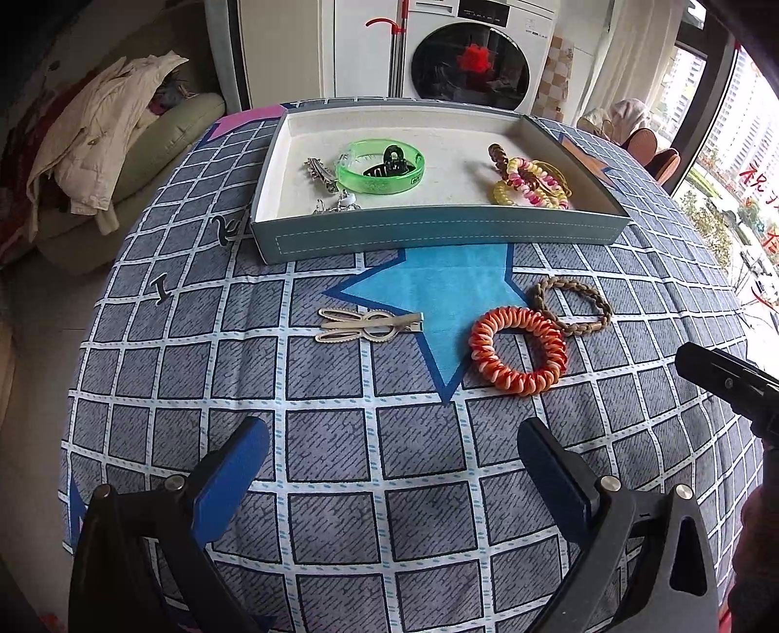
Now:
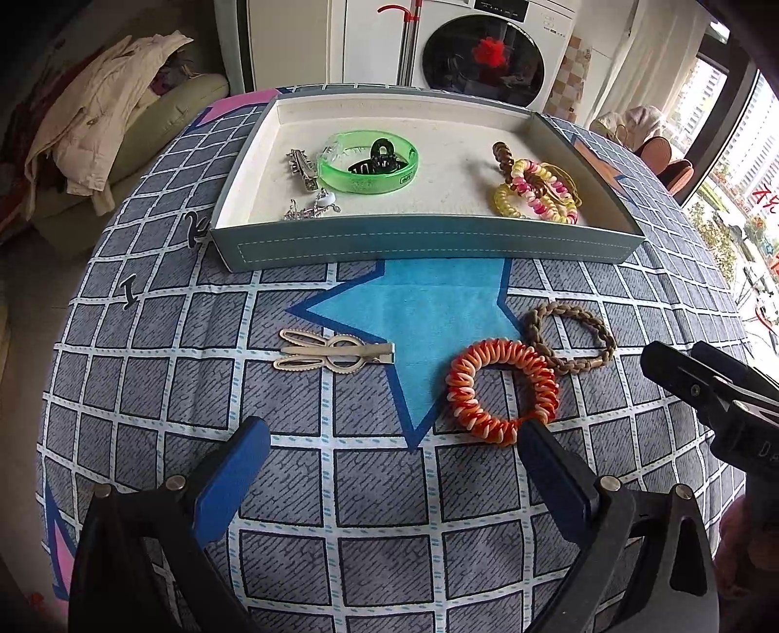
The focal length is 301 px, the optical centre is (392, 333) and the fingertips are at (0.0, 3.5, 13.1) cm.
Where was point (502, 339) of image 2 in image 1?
[513, 307]
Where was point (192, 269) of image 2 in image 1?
[227, 264]
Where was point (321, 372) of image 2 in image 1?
[359, 342]
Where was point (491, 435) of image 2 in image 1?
[512, 386]
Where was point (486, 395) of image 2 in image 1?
[503, 355]
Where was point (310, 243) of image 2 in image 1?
[342, 234]
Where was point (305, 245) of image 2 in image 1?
[336, 235]
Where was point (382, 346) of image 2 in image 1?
[412, 316]
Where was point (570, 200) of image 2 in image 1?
[561, 192]
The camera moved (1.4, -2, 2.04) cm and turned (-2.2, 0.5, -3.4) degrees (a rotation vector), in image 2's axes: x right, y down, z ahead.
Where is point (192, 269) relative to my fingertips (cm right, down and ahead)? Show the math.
Match in image 1: (227, 264)
Lens distortion: too large to triangulate
Depth ≈ 15.1 cm
Right of the camera ≈ -12.2 cm
Down from the camera ≈ -3.9 cm
From the fingertips = (right, down, depth) − fingertips = (-12.2, -3.9, 15.1) − (0.0, 3.5, 13.1) = (-12.2, -7.4, 2.0) cm
Between the fingers? no
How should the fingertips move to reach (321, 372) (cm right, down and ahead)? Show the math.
Match in image 1: (359, 342)
Lens distortion: small
Corrected for the turn = (359, 342) rotated by (2.2, -0.5, 3.4) degrees = (356, 328)
Disparity in y = 328 − 372 = -44 px
Pixels from centre = 328 − 333 = -5 px
Depth = (focal length × move down − pixels from centre × move ahead) ÷ disparity = (301 × (-2) − (-5) × 2.04) ÷ (-44) = (-602 − (-10.2)) ÷ (-44) = -591.8 ÷ (-44) = 13.4 cm
Right of the camera = (x − centre x) × depth ÷ focal length = (321 − 392) × 13.4 ÷ 301 = -3.2 cm
Down from the camera = (y − centre y) × depth ÷ focal length = (372 − 333) × 13.4 ÷ 301 = 1.7 cm
From the fingertips = (right, down, depth) − fingertips = (-3.2, 1.7, 13.4) − (0.0, 3.5, 13.1) = (-3.2, -1.8, 0.3) cm
Between the fingers? maybe
